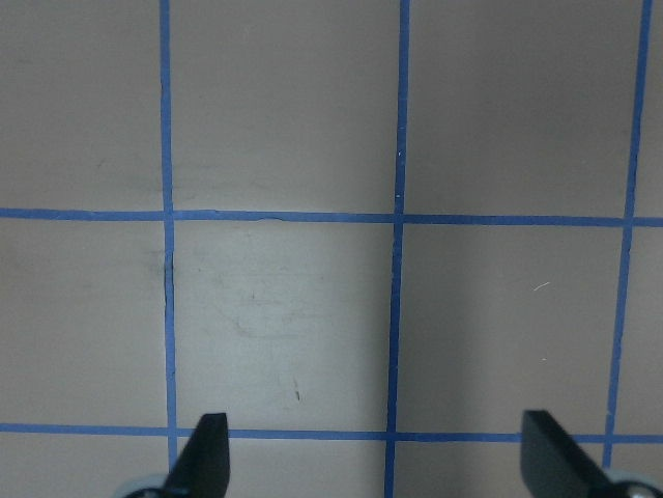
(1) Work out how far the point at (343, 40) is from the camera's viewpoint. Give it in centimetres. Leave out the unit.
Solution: 48.1
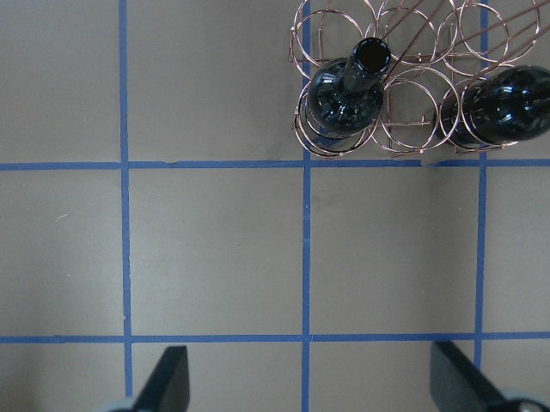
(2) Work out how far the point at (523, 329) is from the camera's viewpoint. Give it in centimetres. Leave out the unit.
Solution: 54.9
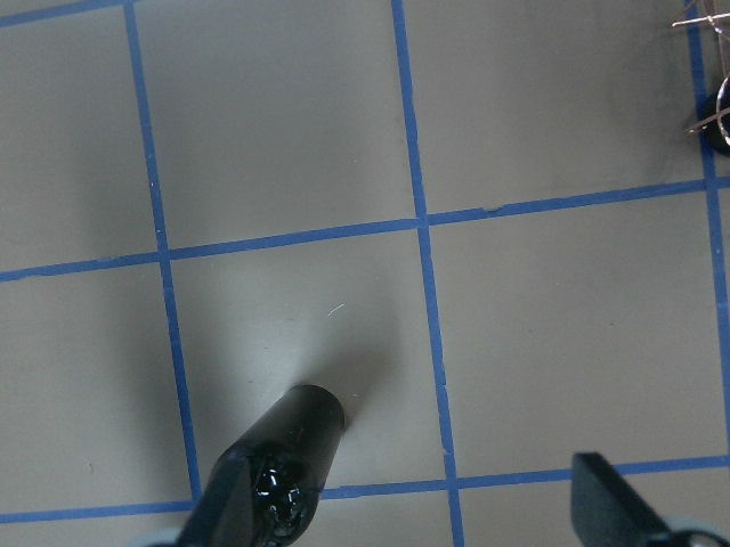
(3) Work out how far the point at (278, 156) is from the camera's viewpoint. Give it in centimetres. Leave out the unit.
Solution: 47.4
